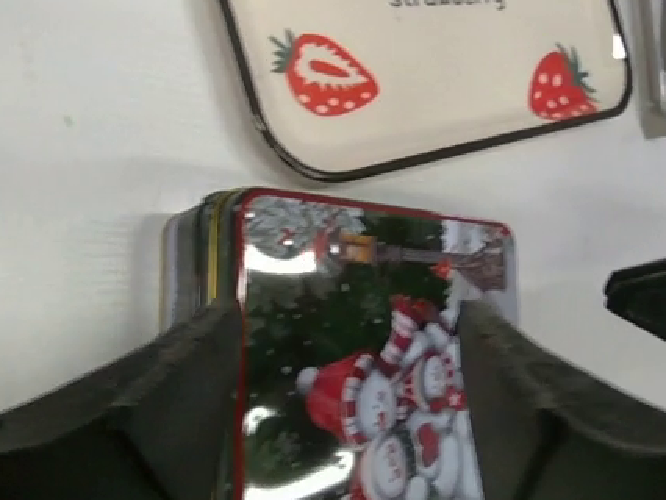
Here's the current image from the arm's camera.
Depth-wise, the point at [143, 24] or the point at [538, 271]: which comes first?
the point at [143, 24]
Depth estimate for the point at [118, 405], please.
8.6 cm
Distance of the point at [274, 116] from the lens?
31.7 cm
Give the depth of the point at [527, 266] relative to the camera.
41.2 cm
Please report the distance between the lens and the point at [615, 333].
45.7 cm
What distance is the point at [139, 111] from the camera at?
28.3 cm
